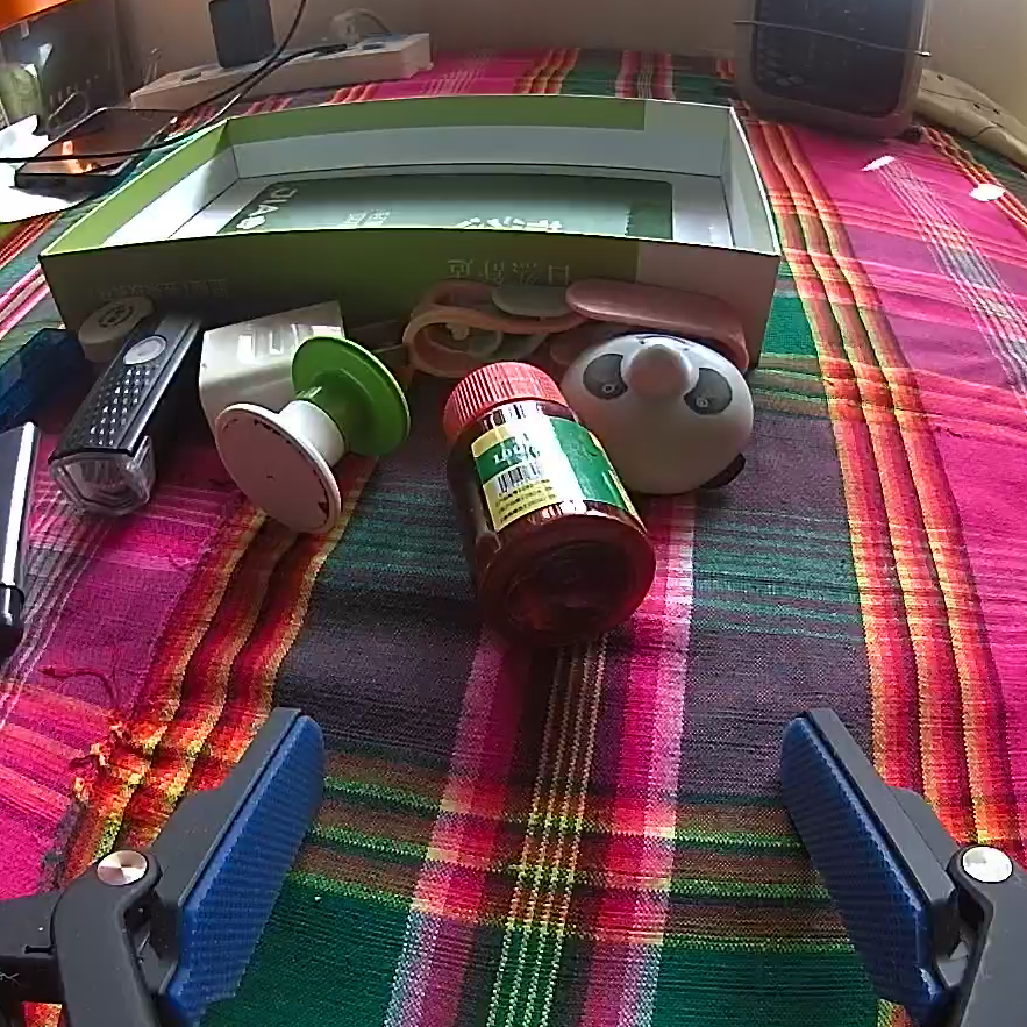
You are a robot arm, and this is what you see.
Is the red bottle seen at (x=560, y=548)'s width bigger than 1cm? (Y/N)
Y
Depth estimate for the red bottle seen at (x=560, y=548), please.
11.5cm
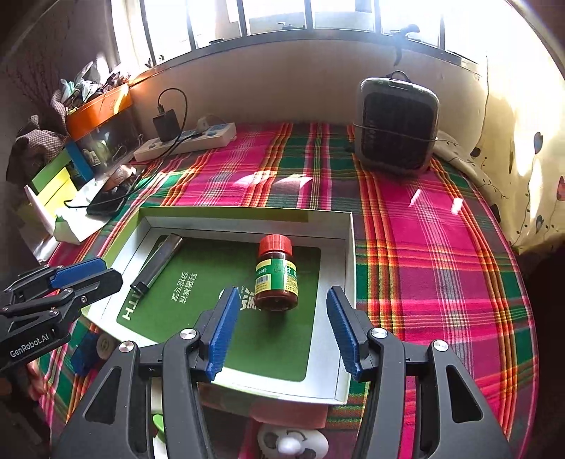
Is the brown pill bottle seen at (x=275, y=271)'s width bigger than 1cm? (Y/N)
Y
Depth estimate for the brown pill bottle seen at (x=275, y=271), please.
15.3cm
